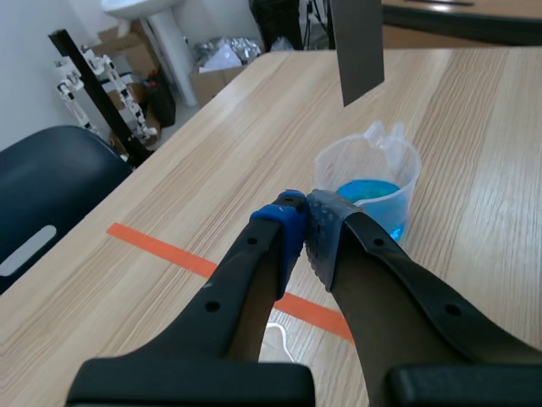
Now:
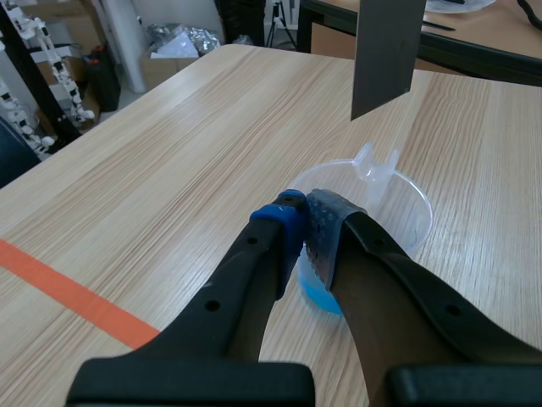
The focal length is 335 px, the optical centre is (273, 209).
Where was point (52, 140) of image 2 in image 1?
[125, 157]
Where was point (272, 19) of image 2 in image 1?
[306, 17]
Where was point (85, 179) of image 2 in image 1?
[170, 177]
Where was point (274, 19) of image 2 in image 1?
[309, 16]
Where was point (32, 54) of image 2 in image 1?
[103, 85]
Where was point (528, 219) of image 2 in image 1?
[530, 167]
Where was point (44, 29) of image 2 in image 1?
[111, 63]
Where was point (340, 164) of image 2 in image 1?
[353, 139]
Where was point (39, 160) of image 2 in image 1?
[131, 170]
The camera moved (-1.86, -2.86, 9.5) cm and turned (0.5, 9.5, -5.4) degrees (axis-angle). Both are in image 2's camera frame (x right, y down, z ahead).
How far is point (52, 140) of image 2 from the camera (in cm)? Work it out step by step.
Same point in image 1: (125, 157)
Lens distortion: small
Corrected for the turn = (125, 157) rotated by (-0.5, -9.5, 5.4) degrees = (59, 138)
Parallax in x = 59 - 52 = 7 px, too small to triangulate
Depth by eye ~ 165.3 cm
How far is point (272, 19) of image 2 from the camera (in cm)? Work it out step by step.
Same point in image 1: (306, 17)
Lens distortion: small
Corrected for the turn = (306, 17) rotated by (-0.5, -9.5, 5.4) degrees = (268, 23)
Parallax in x = 268 - 272 = -4 px, too small to triangulate
Depth by eye ~ 220.2 cm
